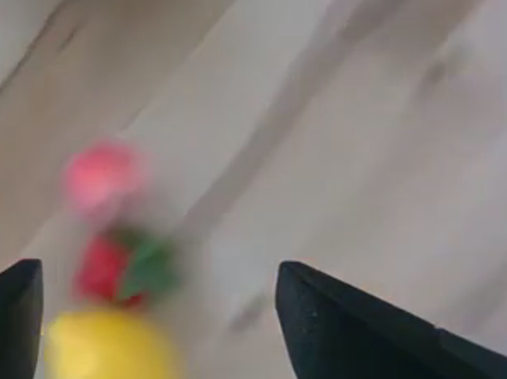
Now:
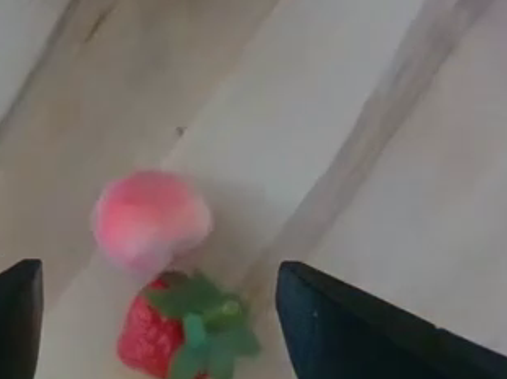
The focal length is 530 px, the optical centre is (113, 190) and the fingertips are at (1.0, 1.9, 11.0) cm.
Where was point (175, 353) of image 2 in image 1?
[120, 282]
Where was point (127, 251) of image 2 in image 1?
[88, 202]
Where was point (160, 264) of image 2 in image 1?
[112, 213]
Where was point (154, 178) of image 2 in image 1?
[112, 147]
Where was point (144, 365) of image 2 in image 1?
[96, 289]
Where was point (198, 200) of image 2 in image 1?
[143, 169]
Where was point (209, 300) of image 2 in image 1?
[149, 241]
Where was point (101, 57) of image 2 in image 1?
[72, 62]
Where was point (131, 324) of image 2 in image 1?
[88, 258]
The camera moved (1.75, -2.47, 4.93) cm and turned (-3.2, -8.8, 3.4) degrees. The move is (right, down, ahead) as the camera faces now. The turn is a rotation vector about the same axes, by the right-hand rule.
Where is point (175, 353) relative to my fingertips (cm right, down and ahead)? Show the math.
Same point in image 1: (120, 282)
Lens distortion: small
Without the rotation = (120, 282) rotated by (3.2, 8.8, -3.4) degrees = (206, 250)
Shift in y = 250 − 353 = -103 px
Pixels from centre = 250 − 190 = 60 px
Depth = (focal length × move down − pixels from centre × move ahead) / shift = (530 × (-2.47) − 60 × 4.93) / (-103) = (-1309.1 − 295.8) / (-103) = -1604.9 / (-103) = 15.6 cm
Right of the camera = (x − centre x) × depth / focal length = (175 − 113) × 15.6 / 530 = 1.8 cm
Down from the camera = (y − centre y) × depth / focal length = (353 − 190) × 15.6 / 530 = 4.8 cm
Offset = (right, down, depth) − fingertips = (1.8, 4.8, 15.6) − (1.0, 1.9, 11.0) = (0.8, 2.9, 4.6) cm
Between the fingers? no
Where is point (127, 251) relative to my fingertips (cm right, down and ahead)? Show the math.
Same point in image 1: (88, 202)
Lens distortion: small
Without the rotation = (88, 202) rotated by (3.2, 8.8, -3.4) degrees = (169, 171)
Shift in y = 171 − 251 = -80 px
Pixels from centre = 171 − 190 = -19 px
Depth = (focal length × move down − pixels from centre × move ahead) / shift = (530 × (-2.47) − (-19) × 4.93) / (-80) = (-1309.1 − (-93.67)) / (-80) = -1215.43 / (-80) = 15.2 cm
Right of the camera = (x − centre x) × depth / focal length = (127 − 113) × 15.2 / 530 = 0.4 cm
Down from the camera = (y − centre y) × depth / focal length = (251 − 190) × 15.2 / 530 = 1.7 cm
Offset = (right, down, depth) − fingertips = (0.4, 1.7, 15.2) − (1.0, 1.9, 11.0) = (-0.6, -0.2, 4.2) cm
Between the fingers? no
